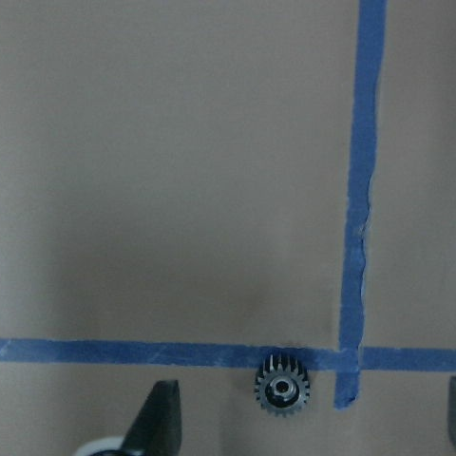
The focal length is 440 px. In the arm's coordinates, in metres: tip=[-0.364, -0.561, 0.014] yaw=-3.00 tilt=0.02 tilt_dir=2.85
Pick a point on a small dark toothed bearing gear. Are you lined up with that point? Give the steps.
Small dark toothed bearing gear: at (281, 389)
Spot straight below the gripper: (307, 369)
Gap right in the picture ≈ -0.011 m
Gap up in the picture ≈ -0.007 m
Picture right, in the arm's axes = (cos(yaw), sin(yaw)) = (cos(-3.00), sin(-3.00)) = (-0.990, -0.141)
Picture up, in the arm's axes = (-sin(yaw), cos(yaw)) = (0.141, -0.990)
Move = gap right × picture right + gap up × picture up = -0.011 × (-0.990, -0.141) + (-0.007) × (0.141, -0.990) = (0.010, 0.008) m
New position = tip + move = (-0.364, -0.561) + (0.010, 0.008) = (-0.354, -0.553) m
Distance to move = √(0.010² + 0.008²) = 0.013 m
Lined up (within 0.02 m)? 0.013 < 0.02, so yes
